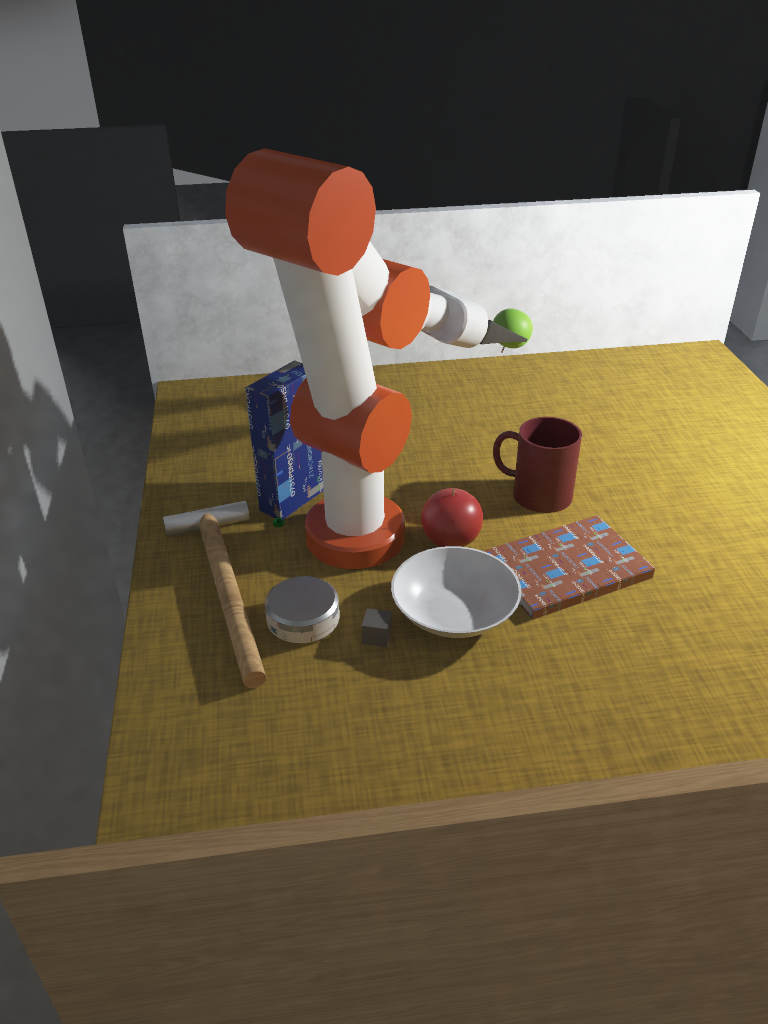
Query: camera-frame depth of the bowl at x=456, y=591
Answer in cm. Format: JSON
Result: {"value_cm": 106.1}
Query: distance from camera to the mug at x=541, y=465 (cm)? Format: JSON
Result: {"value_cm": 115.0}
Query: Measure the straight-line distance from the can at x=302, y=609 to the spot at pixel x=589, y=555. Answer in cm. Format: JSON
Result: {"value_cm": 36.8}
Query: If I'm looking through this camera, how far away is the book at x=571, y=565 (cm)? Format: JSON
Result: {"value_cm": 108.0}
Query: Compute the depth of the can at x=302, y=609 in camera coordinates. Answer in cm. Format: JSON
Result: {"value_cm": 99.3}
